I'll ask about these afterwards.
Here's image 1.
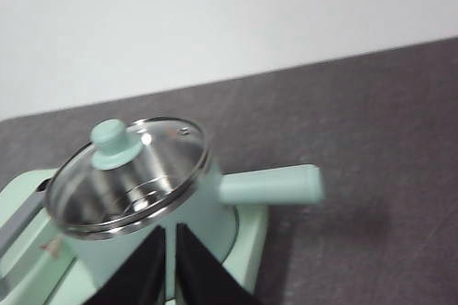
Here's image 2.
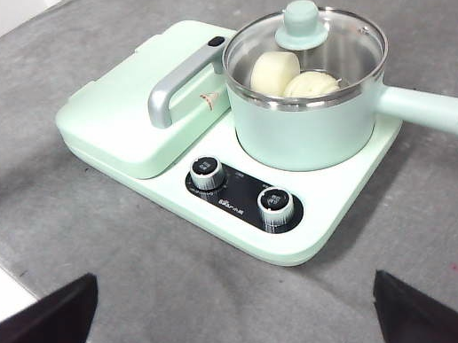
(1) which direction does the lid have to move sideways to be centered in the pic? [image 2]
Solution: left
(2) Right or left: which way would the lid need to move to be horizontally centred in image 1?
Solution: right
